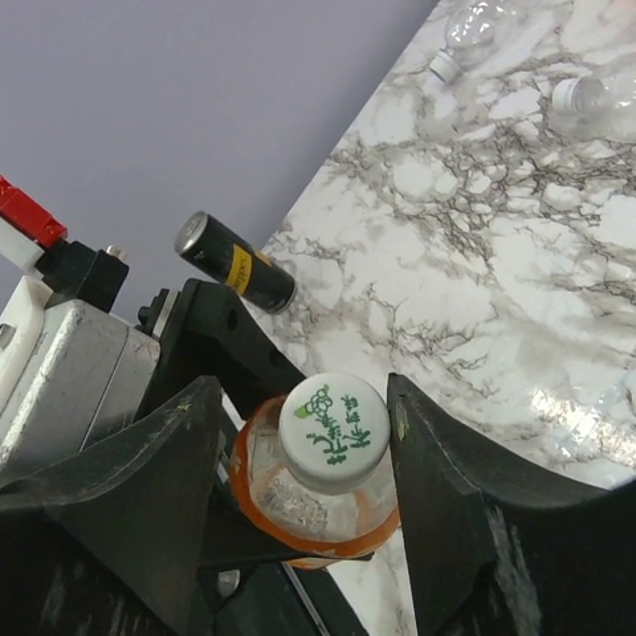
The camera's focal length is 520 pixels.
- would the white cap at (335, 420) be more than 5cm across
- no
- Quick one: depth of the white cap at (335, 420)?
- Its depth is about 0.135m.
